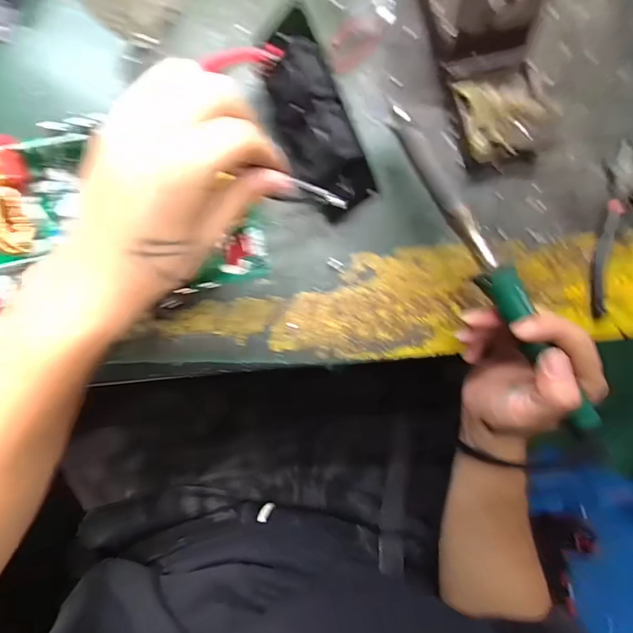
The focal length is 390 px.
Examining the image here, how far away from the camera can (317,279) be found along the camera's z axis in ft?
1.03

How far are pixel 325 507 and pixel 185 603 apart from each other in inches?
5.89

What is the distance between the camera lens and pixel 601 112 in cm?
34.8

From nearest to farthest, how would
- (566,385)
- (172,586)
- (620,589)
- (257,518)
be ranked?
(566,385)
(172,586)
(257,518)
(620,589)

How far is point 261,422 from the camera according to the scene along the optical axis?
442mm

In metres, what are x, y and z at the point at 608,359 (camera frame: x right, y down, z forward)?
(0.938, 0.139, 1.244)

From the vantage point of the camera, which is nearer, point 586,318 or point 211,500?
point 586,318

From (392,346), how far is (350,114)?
0.20 meters

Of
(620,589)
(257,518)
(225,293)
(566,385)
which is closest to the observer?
(566,385)

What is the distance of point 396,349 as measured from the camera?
322 millimetres

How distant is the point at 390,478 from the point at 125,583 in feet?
0.90

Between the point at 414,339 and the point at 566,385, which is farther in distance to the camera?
the point at 414,339

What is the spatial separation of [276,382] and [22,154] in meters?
0.31

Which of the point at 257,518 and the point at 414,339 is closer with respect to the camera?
the point at 414,339

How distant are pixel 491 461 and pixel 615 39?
37.5 centimetres

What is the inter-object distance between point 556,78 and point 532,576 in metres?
0.44

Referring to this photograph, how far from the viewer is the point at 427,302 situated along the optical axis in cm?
32.5

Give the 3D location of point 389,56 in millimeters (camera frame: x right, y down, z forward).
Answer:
(61, -217, 323)

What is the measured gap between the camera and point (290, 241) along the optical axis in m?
0.31

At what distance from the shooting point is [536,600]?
33.5 centimetres

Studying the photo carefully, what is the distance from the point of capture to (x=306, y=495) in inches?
15.68

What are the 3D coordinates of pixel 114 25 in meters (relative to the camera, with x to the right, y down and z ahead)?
(-0.145, -0.208, 0.277)

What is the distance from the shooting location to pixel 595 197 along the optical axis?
33.5 centimetres
